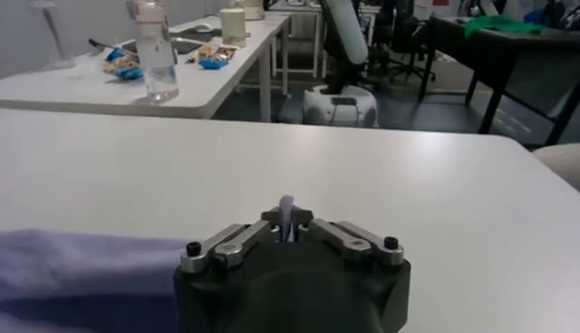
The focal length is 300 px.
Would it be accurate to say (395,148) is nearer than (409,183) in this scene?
No

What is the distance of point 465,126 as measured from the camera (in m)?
2.542

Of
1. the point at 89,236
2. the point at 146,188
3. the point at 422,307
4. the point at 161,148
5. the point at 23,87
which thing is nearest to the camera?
the point at 422,307

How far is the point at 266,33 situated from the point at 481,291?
155.1cm

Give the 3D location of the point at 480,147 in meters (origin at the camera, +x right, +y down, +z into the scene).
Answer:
(0.316, -0.038, 0.502)

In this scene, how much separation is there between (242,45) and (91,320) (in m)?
1.143

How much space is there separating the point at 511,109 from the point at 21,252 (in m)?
3.509

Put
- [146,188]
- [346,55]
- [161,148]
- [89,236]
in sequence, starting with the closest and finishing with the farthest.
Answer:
1. [89,236]
2. [146,188]
3. [161,148]
4. [346,55]

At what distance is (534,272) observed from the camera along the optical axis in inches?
11.36

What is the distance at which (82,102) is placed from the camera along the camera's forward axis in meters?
0.650

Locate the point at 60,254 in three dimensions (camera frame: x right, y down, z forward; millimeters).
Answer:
(-232, 85, 296)

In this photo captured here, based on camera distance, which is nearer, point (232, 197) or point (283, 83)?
point (232, 197)

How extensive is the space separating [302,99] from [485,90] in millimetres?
2093

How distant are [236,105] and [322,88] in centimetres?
91.9

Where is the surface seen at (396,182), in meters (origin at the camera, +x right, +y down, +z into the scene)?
(0.142, 0.017, 0.414)

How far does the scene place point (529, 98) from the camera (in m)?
2.122

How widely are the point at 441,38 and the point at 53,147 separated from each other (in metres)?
2.724

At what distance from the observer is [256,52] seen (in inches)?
47.88

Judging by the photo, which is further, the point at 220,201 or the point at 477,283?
the point at 220,201

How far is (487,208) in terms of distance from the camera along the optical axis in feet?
1.205

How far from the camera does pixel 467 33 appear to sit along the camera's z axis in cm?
206.9

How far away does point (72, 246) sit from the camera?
0.306m

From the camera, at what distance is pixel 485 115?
1940mm
